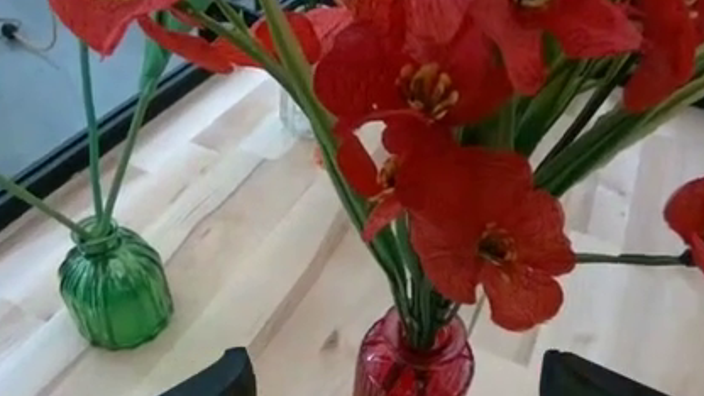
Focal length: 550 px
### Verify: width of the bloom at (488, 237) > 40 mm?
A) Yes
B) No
B) No

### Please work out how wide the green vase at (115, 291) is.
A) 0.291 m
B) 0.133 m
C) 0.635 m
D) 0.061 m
D) 0.061 m

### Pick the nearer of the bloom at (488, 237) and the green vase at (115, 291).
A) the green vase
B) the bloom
B) the bloom

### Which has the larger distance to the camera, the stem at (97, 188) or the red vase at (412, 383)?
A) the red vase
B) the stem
B) the stem

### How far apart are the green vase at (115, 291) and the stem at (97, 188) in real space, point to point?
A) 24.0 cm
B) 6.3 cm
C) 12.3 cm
B) 6.3 cm

